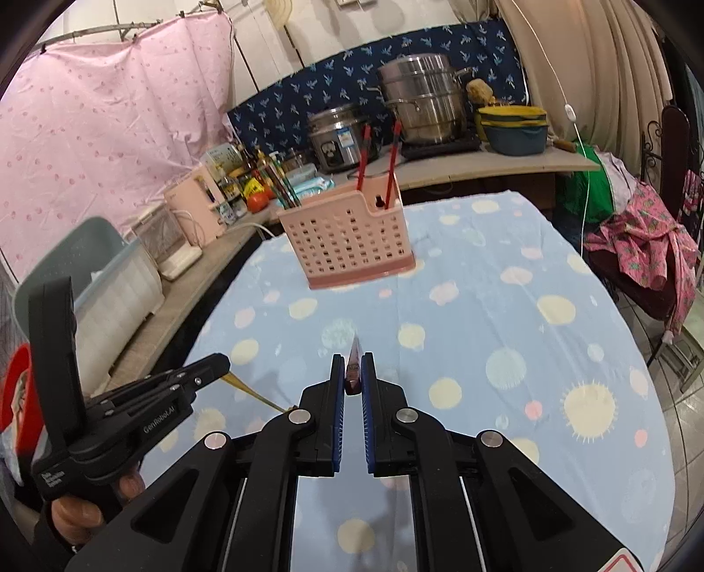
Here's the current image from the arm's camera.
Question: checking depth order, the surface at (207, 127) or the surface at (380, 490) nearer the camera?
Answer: the surface at (380, 490)

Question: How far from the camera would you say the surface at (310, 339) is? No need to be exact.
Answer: 38cm

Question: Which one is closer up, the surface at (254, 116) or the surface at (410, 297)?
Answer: the surface at (410, 297)

